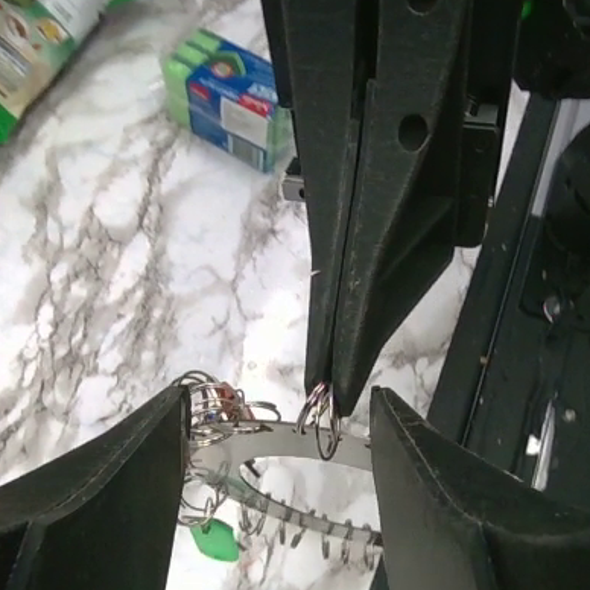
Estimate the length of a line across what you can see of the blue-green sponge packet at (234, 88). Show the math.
Physical span ≈ 9.3 cm
Opposite edges: (206, 140), (254, 54)
Apparent span = sqrt((254 - 206)^2 + (140 - 54)^2) = 98 px
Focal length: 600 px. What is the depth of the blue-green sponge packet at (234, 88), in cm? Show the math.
Depth = focal length * physical span / apparent span = 600 * 9.3 / 98 = 56.9 cm
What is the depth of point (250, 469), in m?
0.469
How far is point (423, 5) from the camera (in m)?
0.148
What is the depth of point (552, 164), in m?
0.619
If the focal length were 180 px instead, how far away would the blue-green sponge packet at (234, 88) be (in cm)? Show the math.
Depth = focal length * physical span / apparent span = 180 * 9.3 / 98 = 17.1 cm
